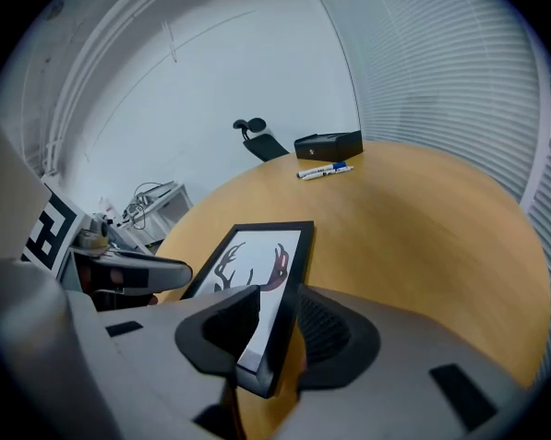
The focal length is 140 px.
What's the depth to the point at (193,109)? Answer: 110.3 cm
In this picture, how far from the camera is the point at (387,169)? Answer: 29.9 cm
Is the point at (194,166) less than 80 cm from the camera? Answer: no
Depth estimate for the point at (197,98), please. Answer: 103.6 cm
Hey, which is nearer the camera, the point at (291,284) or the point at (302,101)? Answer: the point at (291,284)
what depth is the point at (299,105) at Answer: 106.0 cm
